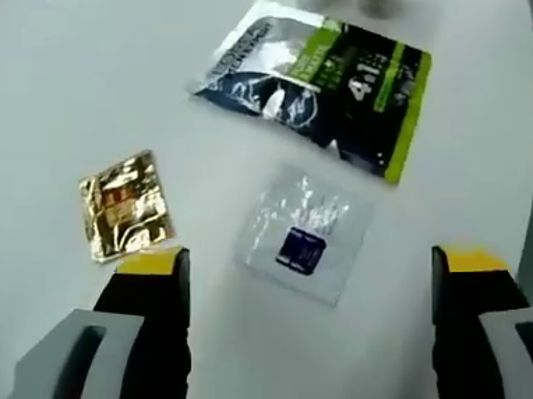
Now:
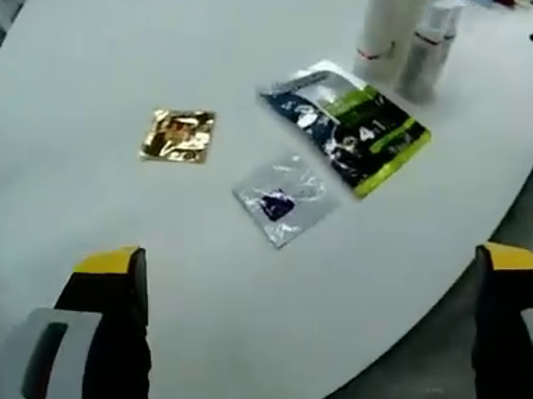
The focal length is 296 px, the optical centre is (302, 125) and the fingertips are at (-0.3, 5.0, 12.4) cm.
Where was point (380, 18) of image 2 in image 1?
out of view
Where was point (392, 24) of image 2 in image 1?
out of view
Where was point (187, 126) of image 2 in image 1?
[126, 190]
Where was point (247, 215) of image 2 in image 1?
[272, 284]
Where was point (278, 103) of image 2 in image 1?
[223, 96]
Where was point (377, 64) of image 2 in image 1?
out of view
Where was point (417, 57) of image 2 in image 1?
out of view
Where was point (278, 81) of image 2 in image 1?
[210, 64]
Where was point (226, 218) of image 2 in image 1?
[249, 301]
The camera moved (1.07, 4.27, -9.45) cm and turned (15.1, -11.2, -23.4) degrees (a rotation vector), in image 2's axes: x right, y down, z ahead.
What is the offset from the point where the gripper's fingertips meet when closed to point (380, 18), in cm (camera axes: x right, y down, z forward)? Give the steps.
Match in image 1: out of view, so can't triangulate
Depth by eye ~ 29.6 cm
Right of the camera ~ 8.4 cm
Down from the camera ~ -11.4 cm
From the fingertips = (right, down, depth) - fingertips = (8.4, -11.4, 29.6) - (-0.3, 5.0, 12.4) = (8.7, -16.4, 17.2) cm
Between the fingers? no
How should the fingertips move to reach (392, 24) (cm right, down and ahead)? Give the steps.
Match in image 1: out of view, so can't triangulate
Depth by eye ~ 30.9 cm
Right of the camera ~ 10.2 cm
Down from the camera ~ -11.4 cm
From the fingertips = (right, down, depth) - fingertips = (10.2, -11.4, 30.9) - (-0.3, 5.0, 12.4) = (10.5, -16.4, 18.5) cm
Between the fingers? no
